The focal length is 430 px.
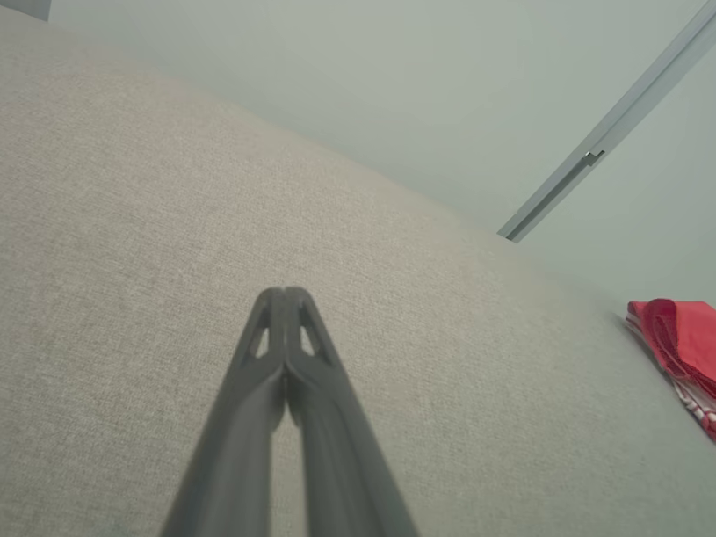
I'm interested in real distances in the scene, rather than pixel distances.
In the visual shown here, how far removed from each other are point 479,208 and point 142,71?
0.720 m

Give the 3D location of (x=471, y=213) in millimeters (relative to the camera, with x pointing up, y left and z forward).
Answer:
(117, -236, 959)

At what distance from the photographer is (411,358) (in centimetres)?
28.7

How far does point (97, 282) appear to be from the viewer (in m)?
0.196

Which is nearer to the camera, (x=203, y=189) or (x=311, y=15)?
(x=203, y=189)

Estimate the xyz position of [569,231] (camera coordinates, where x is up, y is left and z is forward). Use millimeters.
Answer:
(80, -455, 1007)

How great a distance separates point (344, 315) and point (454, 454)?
10.2 cm

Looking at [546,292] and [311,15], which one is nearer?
[546,292]

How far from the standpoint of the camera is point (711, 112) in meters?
0.868

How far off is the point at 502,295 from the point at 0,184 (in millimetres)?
399

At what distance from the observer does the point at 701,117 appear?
0.872 meters

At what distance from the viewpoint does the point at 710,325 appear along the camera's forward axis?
0.545 meters

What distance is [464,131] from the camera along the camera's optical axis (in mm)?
842

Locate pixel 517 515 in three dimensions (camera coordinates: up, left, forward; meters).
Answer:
(-0.139, -0.089, 0.255)

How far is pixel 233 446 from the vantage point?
0.199ft

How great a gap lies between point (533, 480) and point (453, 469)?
63mm

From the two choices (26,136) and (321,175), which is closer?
(26,136)

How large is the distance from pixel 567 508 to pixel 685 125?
875mm

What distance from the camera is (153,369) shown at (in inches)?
7.29

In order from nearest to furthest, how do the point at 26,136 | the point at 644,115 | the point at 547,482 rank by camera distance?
the point at 26,136 < the point at 547,482 < the point at 644,115

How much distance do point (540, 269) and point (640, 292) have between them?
2.405ft

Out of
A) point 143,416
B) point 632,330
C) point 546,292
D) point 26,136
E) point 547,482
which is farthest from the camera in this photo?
point 632,330

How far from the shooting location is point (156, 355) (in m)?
0.190
